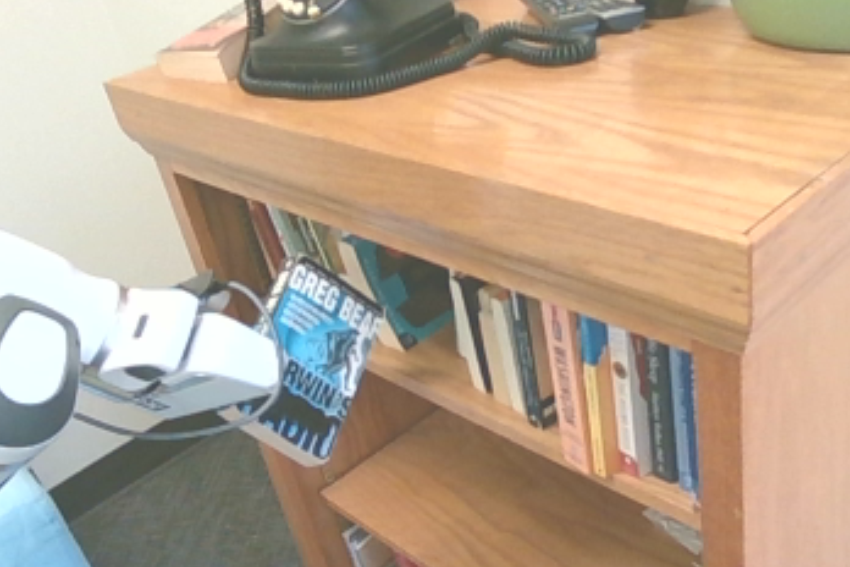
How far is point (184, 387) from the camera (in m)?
0.793
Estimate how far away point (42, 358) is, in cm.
64.5
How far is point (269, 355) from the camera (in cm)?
75.8
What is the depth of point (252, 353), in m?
0.749
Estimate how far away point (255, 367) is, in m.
0.748
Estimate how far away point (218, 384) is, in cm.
76.9
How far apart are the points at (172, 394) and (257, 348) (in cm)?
11.7
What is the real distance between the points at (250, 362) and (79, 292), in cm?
13.5
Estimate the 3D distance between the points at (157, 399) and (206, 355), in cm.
14.0
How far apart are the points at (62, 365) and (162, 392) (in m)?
0.170
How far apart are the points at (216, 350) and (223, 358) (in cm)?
0.8
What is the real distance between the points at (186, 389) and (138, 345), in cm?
8.1
